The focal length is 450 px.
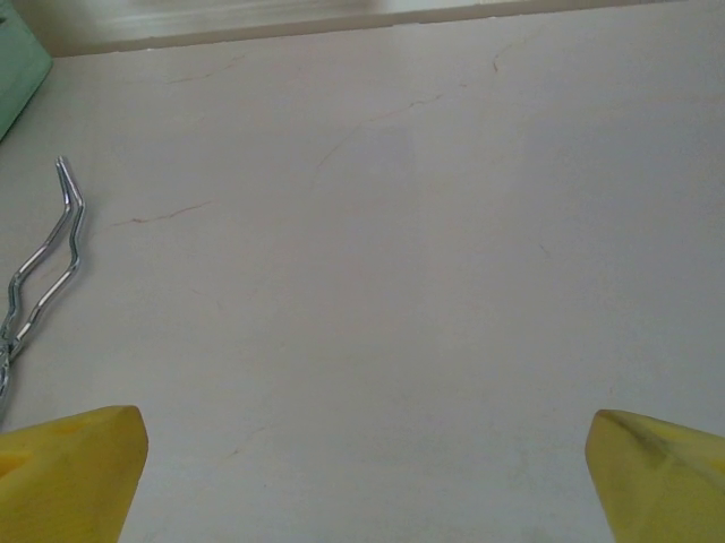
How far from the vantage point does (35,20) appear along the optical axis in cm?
42.5

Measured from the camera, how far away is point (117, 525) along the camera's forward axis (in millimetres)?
87

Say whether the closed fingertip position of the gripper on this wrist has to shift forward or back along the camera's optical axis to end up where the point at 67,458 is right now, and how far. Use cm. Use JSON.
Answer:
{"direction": "back", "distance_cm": 2.2}

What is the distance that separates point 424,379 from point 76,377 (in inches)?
6.16

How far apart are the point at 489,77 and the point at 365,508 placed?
10.66 inches

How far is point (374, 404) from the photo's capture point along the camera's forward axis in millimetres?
170

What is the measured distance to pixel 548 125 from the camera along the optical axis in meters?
0.26

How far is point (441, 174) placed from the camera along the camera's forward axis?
9.61 inches

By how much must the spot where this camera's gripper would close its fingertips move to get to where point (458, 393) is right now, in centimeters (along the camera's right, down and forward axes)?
(3.6, 1.2, 7.4)

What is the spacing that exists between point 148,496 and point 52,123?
0.33 meters

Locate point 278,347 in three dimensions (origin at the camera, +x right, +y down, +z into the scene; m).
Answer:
(-0.036, 0.033, 0.193)

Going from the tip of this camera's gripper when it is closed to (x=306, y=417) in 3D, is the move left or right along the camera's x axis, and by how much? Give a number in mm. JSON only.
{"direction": "left", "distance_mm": 22}

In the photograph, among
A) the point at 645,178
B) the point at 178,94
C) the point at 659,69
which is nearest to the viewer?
the point at 645,178

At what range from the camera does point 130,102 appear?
362 mm

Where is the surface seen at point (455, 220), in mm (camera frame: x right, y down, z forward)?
(48, -26, 222)

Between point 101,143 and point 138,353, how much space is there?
20.3 centimetres

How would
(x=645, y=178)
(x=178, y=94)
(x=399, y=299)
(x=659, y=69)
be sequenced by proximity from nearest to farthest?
(x=399, y=299) < (x=645, y=178) < (x=659, y=69) < (x=178, y=94)

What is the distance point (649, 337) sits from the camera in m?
0.17

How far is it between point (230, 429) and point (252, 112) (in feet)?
0.75

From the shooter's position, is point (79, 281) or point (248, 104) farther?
point (248, 104)

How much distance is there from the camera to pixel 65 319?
224 millimetres

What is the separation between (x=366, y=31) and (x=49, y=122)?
27.3cm

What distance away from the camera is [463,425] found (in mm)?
160

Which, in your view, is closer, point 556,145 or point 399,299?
point 399,299

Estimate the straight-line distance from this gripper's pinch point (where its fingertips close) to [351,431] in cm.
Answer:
7.6

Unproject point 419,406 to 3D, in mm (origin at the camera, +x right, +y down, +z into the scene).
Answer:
(22, 51, 167)

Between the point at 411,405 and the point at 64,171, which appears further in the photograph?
the point at 64,171
